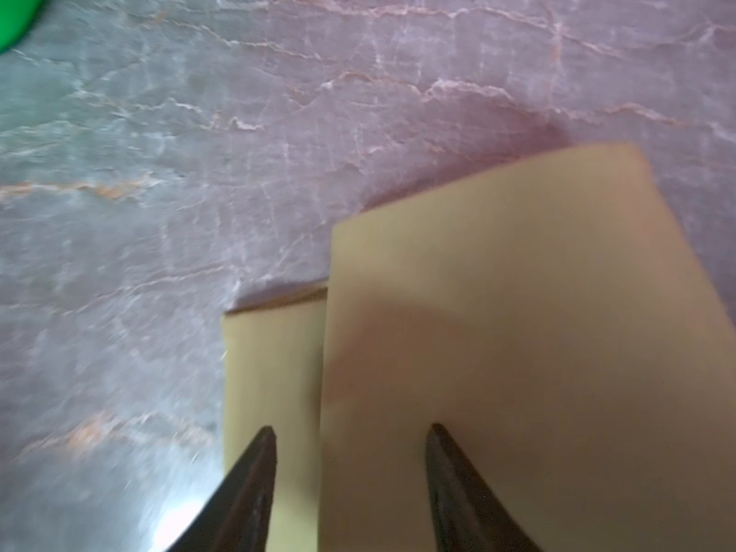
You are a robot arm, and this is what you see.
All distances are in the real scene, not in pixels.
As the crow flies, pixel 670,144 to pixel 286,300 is 18 centimeters.
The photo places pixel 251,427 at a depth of 12 centimeters.
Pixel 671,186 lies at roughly 14 centimeters from the camera.
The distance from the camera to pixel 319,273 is 13 centimeters.
